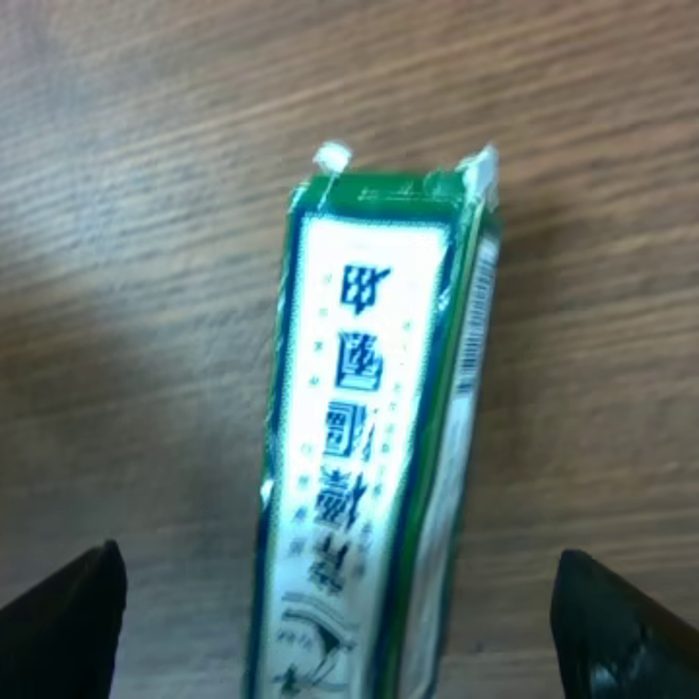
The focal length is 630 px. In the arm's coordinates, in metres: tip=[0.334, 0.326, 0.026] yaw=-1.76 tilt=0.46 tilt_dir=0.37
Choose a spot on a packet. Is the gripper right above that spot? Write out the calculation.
Packet: pixel (393, 232)
Spot straight below the gripper: (337, 576)
Error right in the image ≈ 0.008 m
Error up in the image ≈ 0.052 m
Image right, in the arm's axes = (cos(yaw), sin(yaw)) = (cos(-1.76), sin(-1.76)) = (-0.188, -0.982)
Image up, in the arm's axes = (-sin(yaw), cos(yaw)) = (0.982, -0.188)
Move = error right * image right + error up * image up = 0.008 * (-0.188, -0.982) + 0.052 * (0.982, -0.188) = (0.050, -0.018) m
New position = tip + move = (0.334, 0.326) + (0.050, -0.018) = (0.384, 0.308) m
Length of the move = sqrt(0.050^2 + (-0.018)^2) = 0.053 m
Lined up (within 0.02 m)? 0.053 >= 0.02, so no
